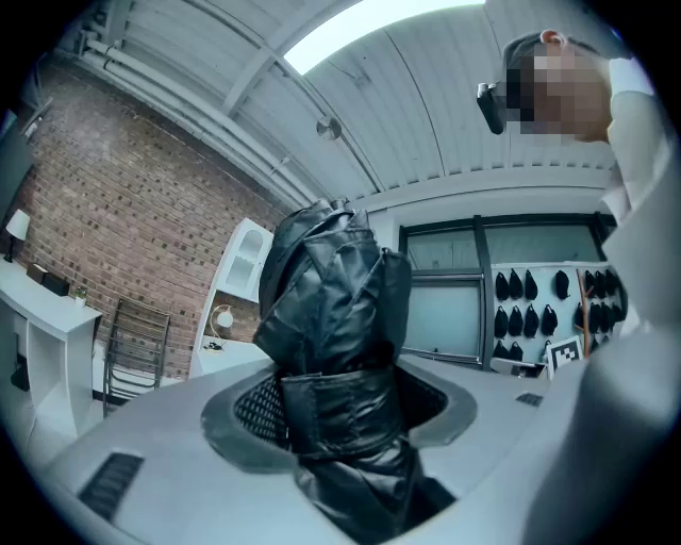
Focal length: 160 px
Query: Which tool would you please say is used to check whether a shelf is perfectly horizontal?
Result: A spirit level
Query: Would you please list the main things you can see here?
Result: Black folded item, person, brick wall, lamps, shelves, folding rack, hanging black items
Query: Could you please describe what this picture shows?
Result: A fisheye view of a room shows a black, folded, fabric-like item standing up in front of a pale surface, with a person at the right side.
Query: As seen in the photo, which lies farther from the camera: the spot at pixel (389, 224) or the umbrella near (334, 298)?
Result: From the camera's viewpoint, the farther of the spot at pixel (389, 224) and the umbrella near (334, 298) is the spot at pixel (389, 224).
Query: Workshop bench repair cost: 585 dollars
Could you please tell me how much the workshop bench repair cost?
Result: The workshop bench repair cost 585 dollars.
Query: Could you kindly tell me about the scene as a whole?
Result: This is an indoor space with a brick wall on the left, a white ceiling with pipes and a bright light overhead. White furniture and lamps stand along the brick wall, while rows of black items hang on a pale panel to the right. A person in light clothing, whose face is pixelated, is at the right edge.
